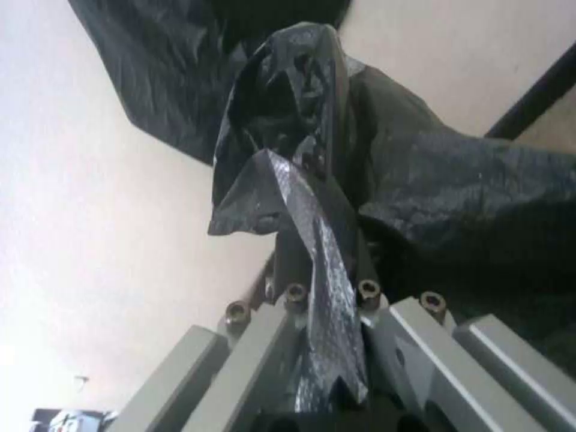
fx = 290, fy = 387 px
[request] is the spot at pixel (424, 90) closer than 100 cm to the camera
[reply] yes
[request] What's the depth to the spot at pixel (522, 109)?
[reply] around 53 cm
